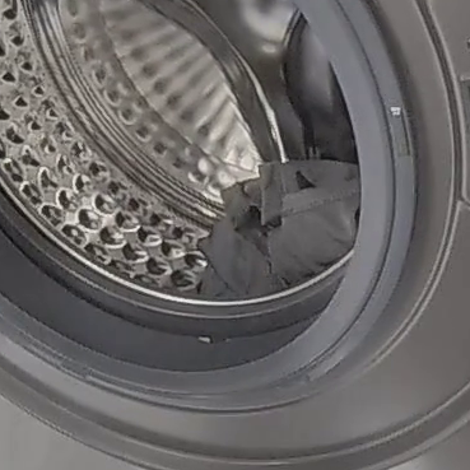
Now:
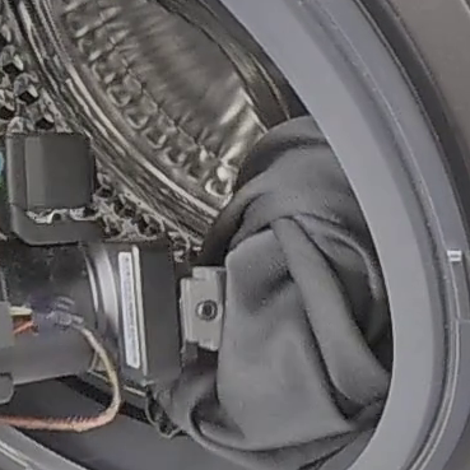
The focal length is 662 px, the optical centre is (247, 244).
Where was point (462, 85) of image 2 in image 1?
[393, 9]
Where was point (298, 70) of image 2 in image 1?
out of view
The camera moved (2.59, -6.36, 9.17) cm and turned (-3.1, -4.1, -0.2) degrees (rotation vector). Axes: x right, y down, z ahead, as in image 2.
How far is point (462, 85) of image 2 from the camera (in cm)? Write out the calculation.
Match in image 1: (393, 9)
Lens distortion: too large to triangulate
Estimated depth ~ 12.2 cm
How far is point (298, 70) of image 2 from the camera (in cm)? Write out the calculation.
Match in image 1: out of view, so can't triangulate
Estimated depth ~ 13.1 cm
